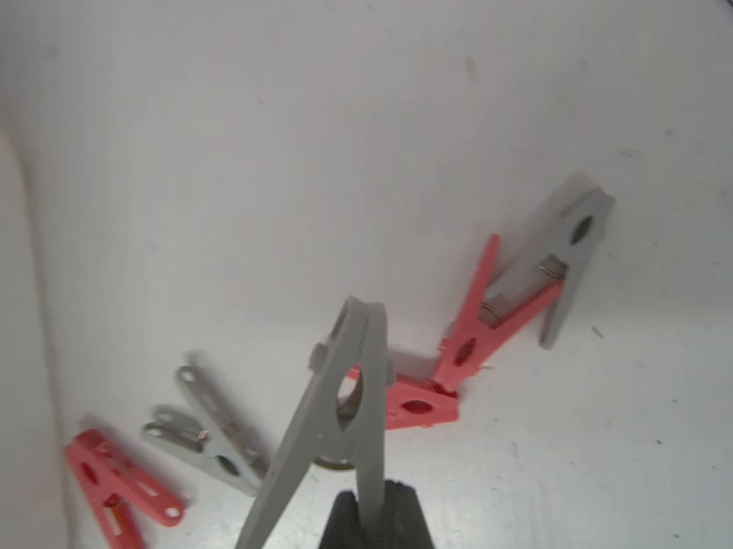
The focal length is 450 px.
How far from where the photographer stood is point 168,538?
0.605 ft

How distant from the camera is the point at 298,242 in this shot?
17.5cm

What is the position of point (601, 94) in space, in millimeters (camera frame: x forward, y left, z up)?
(168, -85, 62)

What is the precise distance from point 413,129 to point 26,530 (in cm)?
20.0

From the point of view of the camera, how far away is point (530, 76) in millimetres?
168

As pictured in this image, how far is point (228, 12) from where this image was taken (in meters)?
0.171

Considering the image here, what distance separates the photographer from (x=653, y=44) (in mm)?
167

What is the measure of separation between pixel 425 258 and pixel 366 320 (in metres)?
0.089

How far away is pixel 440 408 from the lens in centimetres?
16.7

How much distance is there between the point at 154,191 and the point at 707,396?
21.9 cm

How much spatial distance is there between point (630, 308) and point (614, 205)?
0.035 meters

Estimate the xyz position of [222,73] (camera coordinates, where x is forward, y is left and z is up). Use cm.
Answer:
(17.2, 5.9, 7.7)

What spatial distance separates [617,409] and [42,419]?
0.222 m

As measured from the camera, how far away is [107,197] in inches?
6.96

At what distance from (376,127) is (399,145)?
1.1 centimetres

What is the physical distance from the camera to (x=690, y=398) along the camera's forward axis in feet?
0.567

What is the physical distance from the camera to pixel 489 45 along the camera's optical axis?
16.8cm

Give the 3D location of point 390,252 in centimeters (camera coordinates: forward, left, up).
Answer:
(17.4, -0.9, 0.9)
